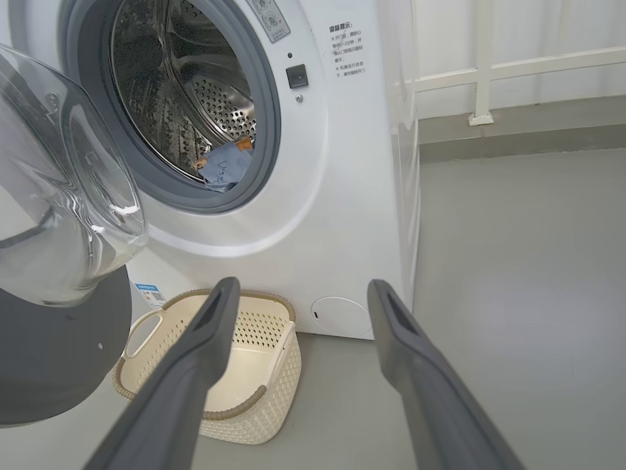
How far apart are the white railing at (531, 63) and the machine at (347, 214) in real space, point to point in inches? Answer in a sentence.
Measured in 3D, the distance from the white railing at (531, 63) to the machine at (347, 214) is 36.1 in.
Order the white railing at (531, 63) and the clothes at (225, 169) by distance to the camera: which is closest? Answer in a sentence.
Between the white railing at (531, 63) and the clothes at (225, 169), the one that comes first in depth is the clothes.
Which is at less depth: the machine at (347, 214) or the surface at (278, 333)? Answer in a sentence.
Between the machine at (347, 214) and the surface at (278, 333), the one more in the foreground is the machine at (347, 214).
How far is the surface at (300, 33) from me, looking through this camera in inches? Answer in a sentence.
The camera sees the surface at (300, 33) at a depth of 12.3 in.
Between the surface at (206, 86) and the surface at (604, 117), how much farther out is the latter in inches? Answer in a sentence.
The extra depth of the surface at (604, 117) over the surface at (206, 86) is 10.6 in.
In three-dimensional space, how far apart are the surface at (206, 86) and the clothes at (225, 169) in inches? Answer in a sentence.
The vector from the surface at (206, 86) to the clothes at (225, 169) has a length of 9.1 in.
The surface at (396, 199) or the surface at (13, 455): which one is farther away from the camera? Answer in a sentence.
Of the surface at (396, 199) and the surface at (13, 455), the one farther from the camera is the surface at (13, 455).
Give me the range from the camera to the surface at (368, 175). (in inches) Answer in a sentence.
The surface at (368, 175) lies at roughly 14.6 in from the camera.
